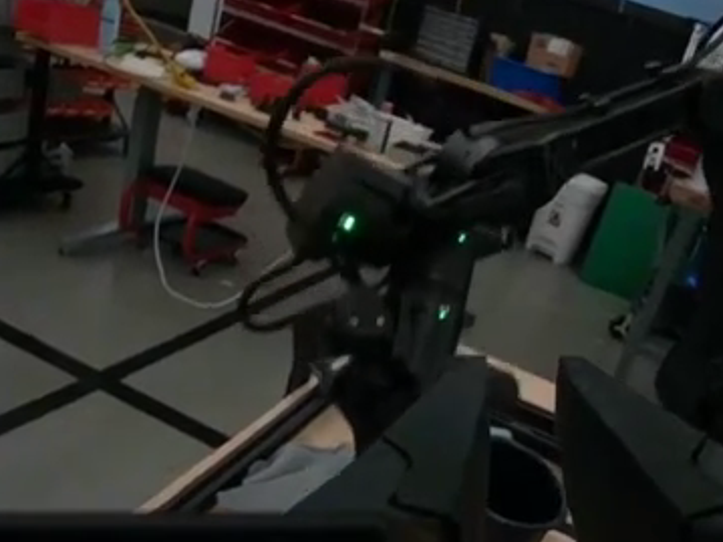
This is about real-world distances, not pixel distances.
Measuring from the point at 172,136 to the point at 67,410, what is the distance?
90.55 inches

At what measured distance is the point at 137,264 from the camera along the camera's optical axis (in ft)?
9.71

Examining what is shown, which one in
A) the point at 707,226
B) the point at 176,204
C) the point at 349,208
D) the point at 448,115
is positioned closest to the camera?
the point at 349,208

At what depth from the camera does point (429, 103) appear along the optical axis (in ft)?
15.85

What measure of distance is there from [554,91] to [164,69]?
9.170ft

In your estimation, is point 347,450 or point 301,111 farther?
point 301,111

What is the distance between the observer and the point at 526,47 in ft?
15.13

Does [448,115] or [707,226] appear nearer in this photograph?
[707,226]

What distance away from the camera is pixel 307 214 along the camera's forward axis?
17.19 inches

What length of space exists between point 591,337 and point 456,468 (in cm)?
356.8

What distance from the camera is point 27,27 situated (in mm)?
2698

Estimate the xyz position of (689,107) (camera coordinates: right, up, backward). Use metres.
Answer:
(0.251, 0.126, -0.467)

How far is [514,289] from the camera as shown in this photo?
382.5cm

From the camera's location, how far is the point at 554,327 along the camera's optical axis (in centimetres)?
339.7

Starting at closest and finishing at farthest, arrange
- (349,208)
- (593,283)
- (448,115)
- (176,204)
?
(349,208) < (176,204) < (593,283) < (448,115)

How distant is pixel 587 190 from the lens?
14.092 ft

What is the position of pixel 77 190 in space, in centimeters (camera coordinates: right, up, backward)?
(-137.1, 39.6, -348.7)

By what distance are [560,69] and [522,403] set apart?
4.21m

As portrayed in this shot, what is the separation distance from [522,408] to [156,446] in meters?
1.42

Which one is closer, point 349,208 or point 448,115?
point 349,208

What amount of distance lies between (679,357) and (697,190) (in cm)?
177.3

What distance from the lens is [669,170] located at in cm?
228.3

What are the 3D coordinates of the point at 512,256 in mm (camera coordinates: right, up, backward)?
(1036, 97, -4360)
